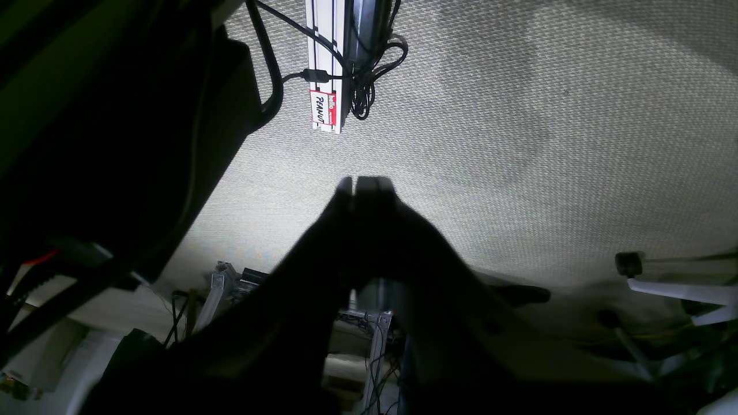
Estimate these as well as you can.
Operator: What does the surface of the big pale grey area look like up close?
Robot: It has a fine, woven-looking texture, a bit like coarse fabric.
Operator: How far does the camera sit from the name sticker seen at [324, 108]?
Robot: 63.7 cm
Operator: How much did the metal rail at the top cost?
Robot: Can't tell from the photo.
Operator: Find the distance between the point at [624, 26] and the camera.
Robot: 49.0 cm
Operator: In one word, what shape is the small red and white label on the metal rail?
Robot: Rectangular
